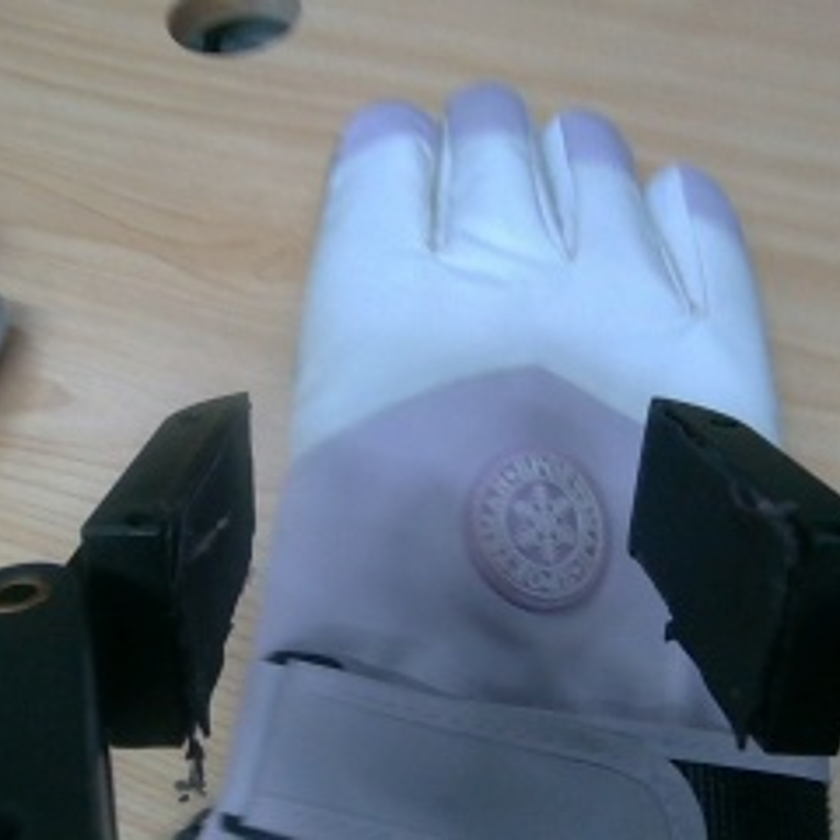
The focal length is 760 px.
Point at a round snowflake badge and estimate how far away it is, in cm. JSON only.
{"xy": [533, 530], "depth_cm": 14.2}
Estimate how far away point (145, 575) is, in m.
0.071
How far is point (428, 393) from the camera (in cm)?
15.6
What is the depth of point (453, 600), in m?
0.137
